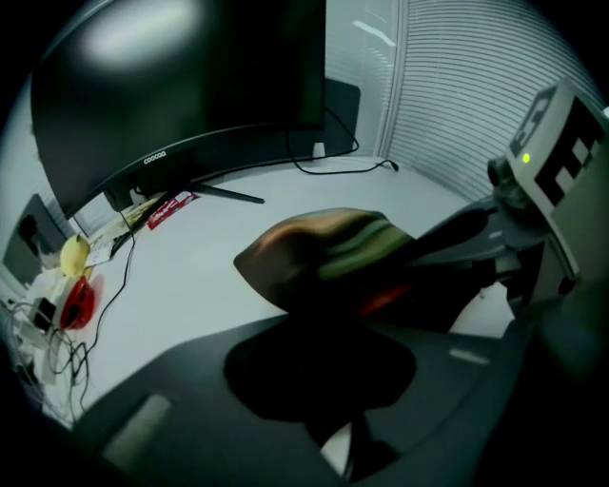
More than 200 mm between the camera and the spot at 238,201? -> yes
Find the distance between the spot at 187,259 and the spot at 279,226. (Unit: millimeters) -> 121 mm
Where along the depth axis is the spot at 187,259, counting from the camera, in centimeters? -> 14.5 cm
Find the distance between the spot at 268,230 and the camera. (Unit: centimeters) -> 17.0 cm
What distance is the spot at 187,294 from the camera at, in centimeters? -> 11.6 cm
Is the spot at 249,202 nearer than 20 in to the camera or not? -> yes
